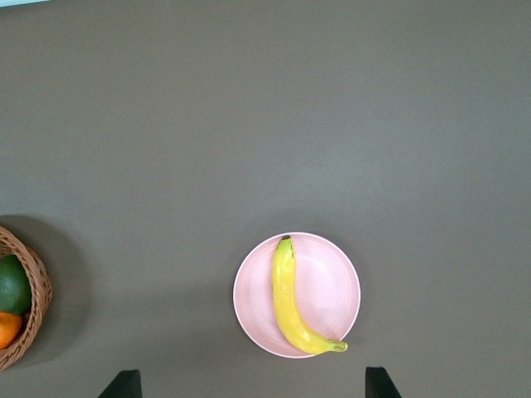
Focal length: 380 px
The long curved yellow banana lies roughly 42.7 centimeters from the fingertips.
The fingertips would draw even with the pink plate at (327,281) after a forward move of 43.1 centimeters.
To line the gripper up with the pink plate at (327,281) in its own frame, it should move 9.2 centimeters right and 6.2 centimeters down.
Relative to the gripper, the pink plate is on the right.
